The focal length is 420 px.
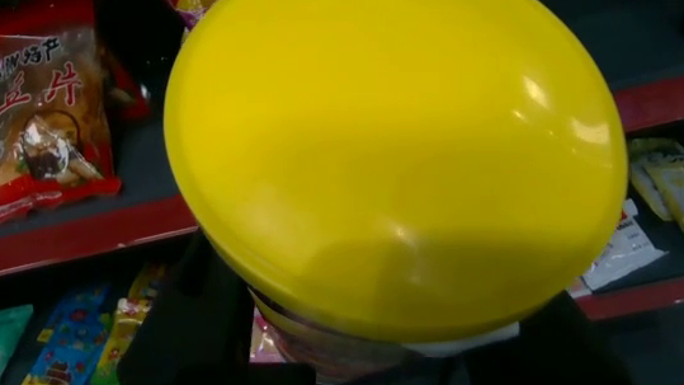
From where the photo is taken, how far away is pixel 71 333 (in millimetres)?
818

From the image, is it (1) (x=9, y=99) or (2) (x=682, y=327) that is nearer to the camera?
(1) (x=9, y=99)

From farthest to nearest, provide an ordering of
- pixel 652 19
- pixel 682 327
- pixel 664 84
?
pixel 682 327 > pixel 652 19 > pixel 664 84

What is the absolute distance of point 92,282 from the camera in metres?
0.885

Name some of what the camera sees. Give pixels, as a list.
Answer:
- yellow lid (394, 141)

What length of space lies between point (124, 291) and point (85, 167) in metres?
0.533

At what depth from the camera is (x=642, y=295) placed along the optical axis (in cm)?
70.0

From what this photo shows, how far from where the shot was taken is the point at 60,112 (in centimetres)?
42.3

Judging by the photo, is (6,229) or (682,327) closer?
(6,229)

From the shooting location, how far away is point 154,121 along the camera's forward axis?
520 millimetres

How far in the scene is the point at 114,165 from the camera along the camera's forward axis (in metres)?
0.455

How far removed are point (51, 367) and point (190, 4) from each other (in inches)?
30.11

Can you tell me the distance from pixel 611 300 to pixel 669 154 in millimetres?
316

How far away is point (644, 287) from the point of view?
69.4 cm

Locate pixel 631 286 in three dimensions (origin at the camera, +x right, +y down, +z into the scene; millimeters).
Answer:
(459, 149, 691)

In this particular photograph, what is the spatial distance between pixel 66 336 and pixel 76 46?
639 millimetres

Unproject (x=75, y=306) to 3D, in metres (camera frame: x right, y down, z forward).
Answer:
(-0.565, 0.243, 0.853)

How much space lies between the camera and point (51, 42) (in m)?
0.445
